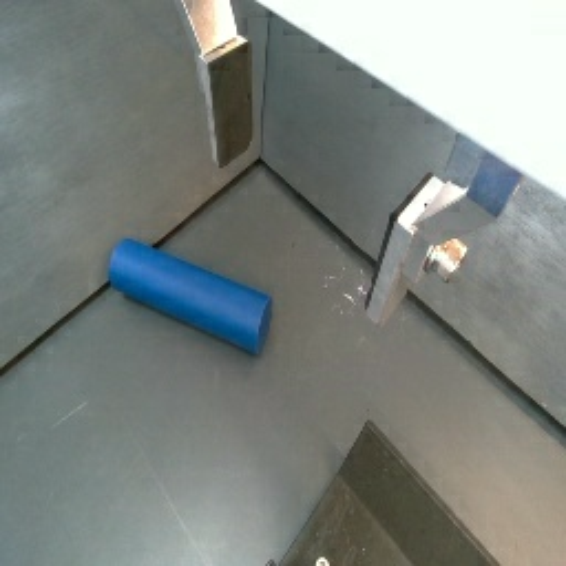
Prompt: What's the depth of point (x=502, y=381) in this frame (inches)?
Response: Depth: 11.9 inches.

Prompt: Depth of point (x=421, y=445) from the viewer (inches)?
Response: Point (x=421, y=445) sits about 10.9 inches away.

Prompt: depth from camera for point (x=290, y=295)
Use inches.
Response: Somewhere near 13.6 inches.

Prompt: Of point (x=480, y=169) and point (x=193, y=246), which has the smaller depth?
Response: The closer one is point (x=480, y=169).

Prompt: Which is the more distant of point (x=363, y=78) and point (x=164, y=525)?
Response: That's point (x=363, y=78).

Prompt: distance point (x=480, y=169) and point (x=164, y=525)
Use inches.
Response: Roughly 10.3 inches in a straight line.

